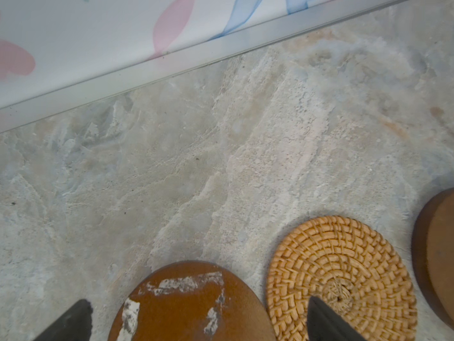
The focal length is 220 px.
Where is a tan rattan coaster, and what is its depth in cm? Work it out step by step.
Pixel: (335, 261)
Edge pixels: (267, 300), (412, 286)
Apparent span = √((412 − 267)² + (300 − 286)²) = 146 px
True span ≈ 10.5 cm
Depth = focal length × true span ÷ apparent span = 220 × 10.5 ÷ 146 = 15.8 cm
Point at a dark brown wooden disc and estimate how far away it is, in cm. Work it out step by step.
Pixel: (192, 323)
Edge pixels: (115, 317), (268, 317)
Apparent span = 268 − 115 = 153 px
True span ≈ 10.0 cm
Depth = focal length × true span ÷ apparent span = 220 × 10.0 ÷ 153 = 14.4 cm
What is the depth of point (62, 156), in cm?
16.4
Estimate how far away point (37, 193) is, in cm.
15.9
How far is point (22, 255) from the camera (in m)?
0.151
